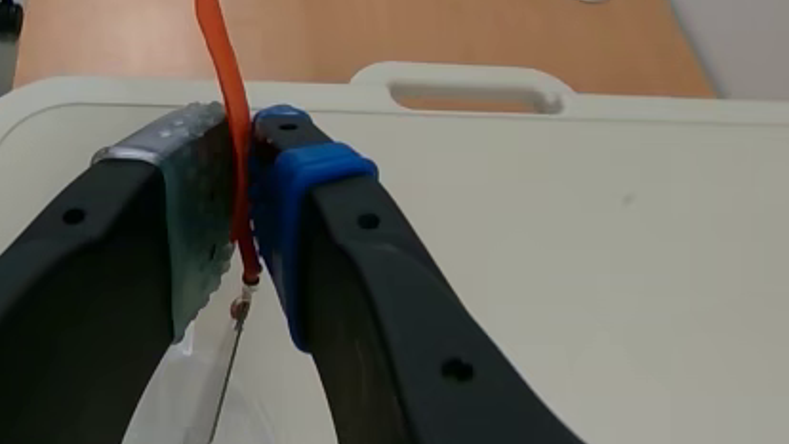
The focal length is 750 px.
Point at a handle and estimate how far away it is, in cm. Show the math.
Pixel: (408, 79)
Opposite edges: (355, 74), (573, 94)
Size in pixels = √((573 - 355)² + (94 - 74)²) = 219 px
Real size ≈ 12.7 cm
Depth = focal length · real size / size in pixels = 750 · 12.7 / 219 = 43.5 cm
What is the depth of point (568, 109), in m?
0.420
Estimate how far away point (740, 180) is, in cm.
41.2
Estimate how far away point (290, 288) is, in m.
0.107
